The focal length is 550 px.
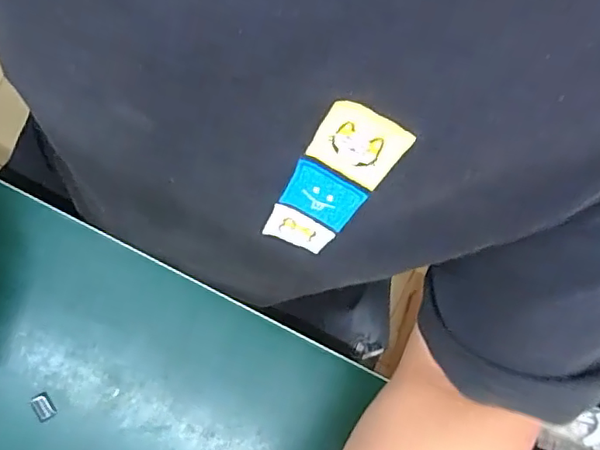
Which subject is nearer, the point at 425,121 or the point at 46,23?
the point at 425,121

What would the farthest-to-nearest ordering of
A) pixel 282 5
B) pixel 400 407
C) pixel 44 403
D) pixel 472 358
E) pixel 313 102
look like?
pixel 44 403 → pixel 400 407 → pixel 472 358 → pixel 313 102 → pixel 282 5

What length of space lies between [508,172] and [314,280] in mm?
157

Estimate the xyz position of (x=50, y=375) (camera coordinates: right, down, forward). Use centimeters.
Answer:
(-19.1, 11.3, 38.8)

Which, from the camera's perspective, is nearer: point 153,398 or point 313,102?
point 313,102

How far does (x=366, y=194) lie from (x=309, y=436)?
226mm

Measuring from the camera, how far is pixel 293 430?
0.411 meters

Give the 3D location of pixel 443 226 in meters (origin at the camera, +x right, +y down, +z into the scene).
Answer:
(0.062, 0.003, 0.262)

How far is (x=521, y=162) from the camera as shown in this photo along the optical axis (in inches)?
8.85

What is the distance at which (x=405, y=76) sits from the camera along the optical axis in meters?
0.223

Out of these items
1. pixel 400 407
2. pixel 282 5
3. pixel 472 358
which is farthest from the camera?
pixel 400 407

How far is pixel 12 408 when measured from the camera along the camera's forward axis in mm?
380

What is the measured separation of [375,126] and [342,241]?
82 millimetres

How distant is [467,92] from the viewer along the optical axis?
0.218 meters

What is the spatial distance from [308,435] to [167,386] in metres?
0.115

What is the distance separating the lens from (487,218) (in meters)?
0.247

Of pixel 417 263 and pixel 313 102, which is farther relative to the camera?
pixel 417 263

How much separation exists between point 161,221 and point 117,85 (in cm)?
11.7

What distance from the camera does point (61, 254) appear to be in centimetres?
41.2

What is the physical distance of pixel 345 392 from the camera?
424mm

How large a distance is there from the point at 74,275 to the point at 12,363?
0.084 metres

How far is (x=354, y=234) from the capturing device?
11.55 inches

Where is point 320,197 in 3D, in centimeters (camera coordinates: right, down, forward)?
(0.8, -1.2, 28.2)
